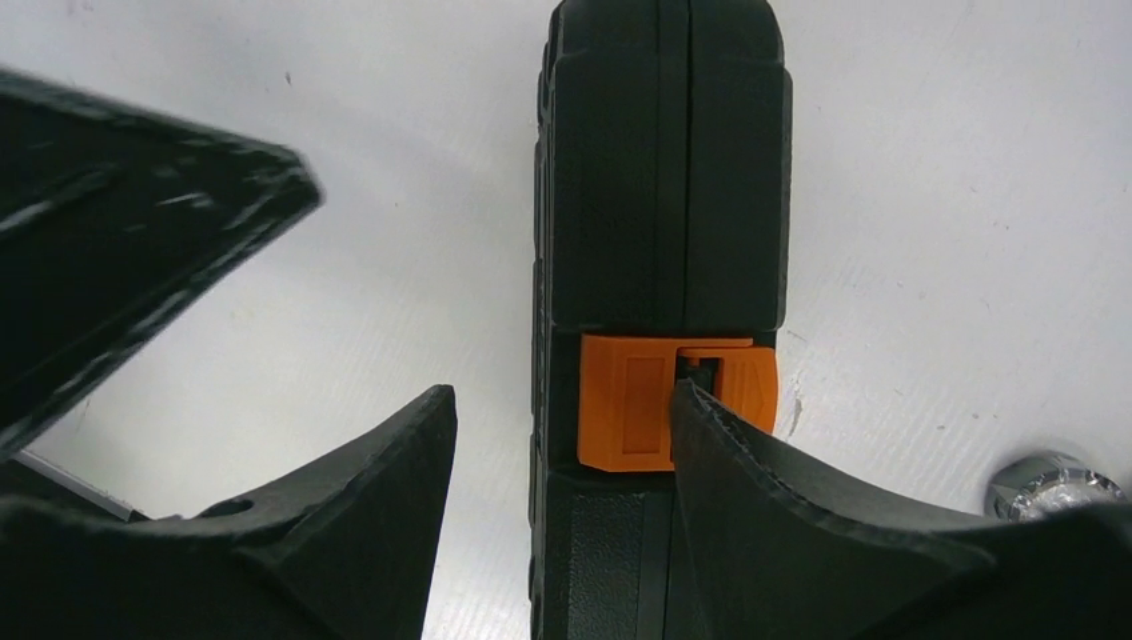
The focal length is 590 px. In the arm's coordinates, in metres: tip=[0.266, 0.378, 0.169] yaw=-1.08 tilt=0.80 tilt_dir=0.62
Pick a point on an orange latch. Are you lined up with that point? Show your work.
Orange latch: at (630, 366)
Going straight down, the gripper lands at: (560, 386)
Gap right in the picture ≈ 0.018 m
Gap up in the picture ≈ 0.008 m
Picture right, in the arm's axes = (cos(yaw), sin(yaw)) = (cos(-1.08), sin(-1.08)) = (0.471, -0.882)
Picture up, in the arm's axes = (-sin(yaw), cos(yaw)) = (0.882, 0.471)
Move = gap right × picture right + gap up × picture up = 0.018 × (0.471, -0.882) + 0.008 × (0.882, 0.471) = (0.016, -0.012) m
Target = tip + move = (0.266, 0.378) + (0.016, -0.012) = (0.282, 0.366) m
Length of the move = √(0.016² + (-0.012)²) = 0.02000 m
Lined up (within 0.02 m)? 0.02000 ≥ 0.02, so no
